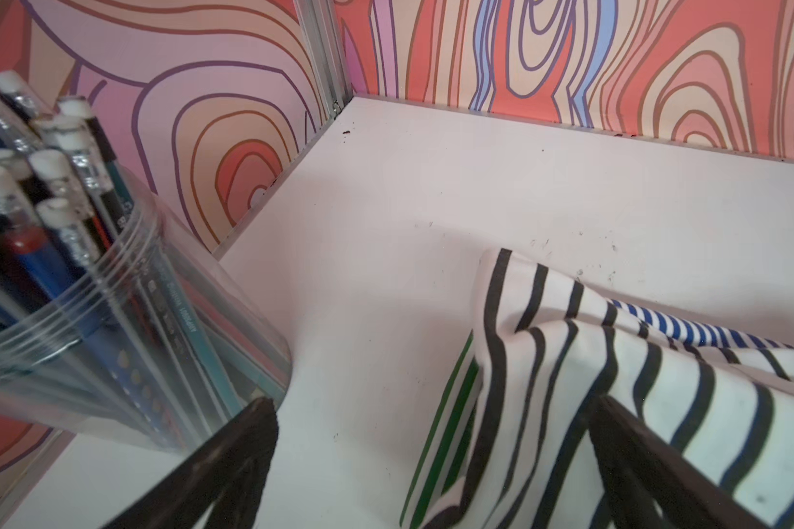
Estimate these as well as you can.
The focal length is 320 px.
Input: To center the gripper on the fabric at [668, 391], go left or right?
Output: The fabric at [668, 391]? right.
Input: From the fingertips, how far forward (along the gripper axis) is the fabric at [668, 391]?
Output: Around 1.8 centimeters to go.
